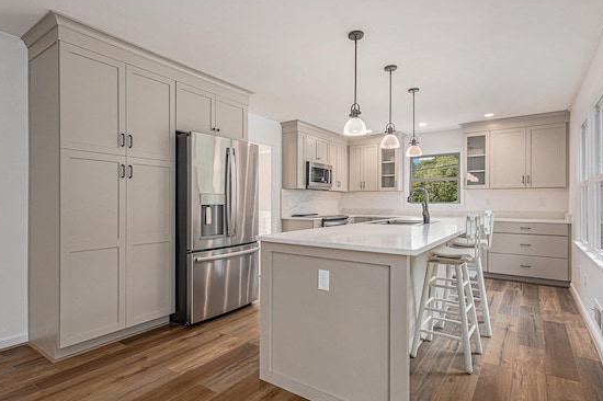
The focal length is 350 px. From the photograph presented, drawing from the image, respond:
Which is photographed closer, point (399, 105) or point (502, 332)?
point (502, 332)

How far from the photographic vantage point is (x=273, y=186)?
552 centimetres

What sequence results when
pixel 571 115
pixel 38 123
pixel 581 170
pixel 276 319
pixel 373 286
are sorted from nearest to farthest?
pixel 373 286 < pixel 276 319 < pixel 38 123 < pixel 581 170 < pixel 571 115

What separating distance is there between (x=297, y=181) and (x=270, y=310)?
3414 millimetres

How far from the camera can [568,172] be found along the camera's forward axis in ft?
16.2

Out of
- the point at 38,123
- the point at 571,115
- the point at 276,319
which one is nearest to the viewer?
the point at 276,319

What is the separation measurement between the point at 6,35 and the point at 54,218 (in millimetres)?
1513

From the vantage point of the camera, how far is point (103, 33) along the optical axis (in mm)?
2666

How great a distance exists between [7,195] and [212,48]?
200 centimetres

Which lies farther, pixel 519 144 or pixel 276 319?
pixel 519 144

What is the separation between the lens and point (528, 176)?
519 cm

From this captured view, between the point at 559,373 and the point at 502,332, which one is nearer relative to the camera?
the point at 559,373

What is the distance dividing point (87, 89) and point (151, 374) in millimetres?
2119

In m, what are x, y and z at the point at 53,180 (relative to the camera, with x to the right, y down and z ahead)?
(-1.81, -0.15, 2.53)

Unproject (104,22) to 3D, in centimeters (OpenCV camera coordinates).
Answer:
(-142, -129, 252)

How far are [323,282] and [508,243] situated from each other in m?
4.19

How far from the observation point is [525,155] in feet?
17.1

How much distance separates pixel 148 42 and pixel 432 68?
8.34 feet

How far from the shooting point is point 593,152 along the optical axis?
3.32 meters

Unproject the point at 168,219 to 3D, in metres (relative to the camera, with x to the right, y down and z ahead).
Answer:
(-1.23, 0.18, 3.21)

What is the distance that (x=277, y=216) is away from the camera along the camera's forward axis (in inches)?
218

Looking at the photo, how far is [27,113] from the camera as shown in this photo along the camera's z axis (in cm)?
281

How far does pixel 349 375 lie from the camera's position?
6.18 feet
